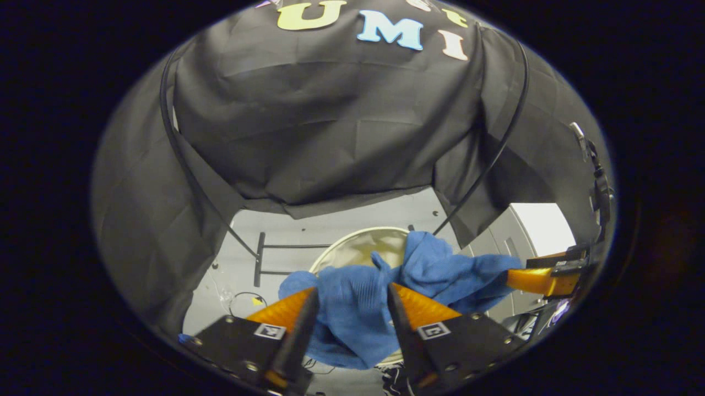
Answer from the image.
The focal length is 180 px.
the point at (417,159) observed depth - 106 cm
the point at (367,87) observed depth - 66 cm
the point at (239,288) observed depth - 62 cm
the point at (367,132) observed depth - 84 cm
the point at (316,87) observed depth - 60 cm
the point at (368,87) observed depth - 66 cm
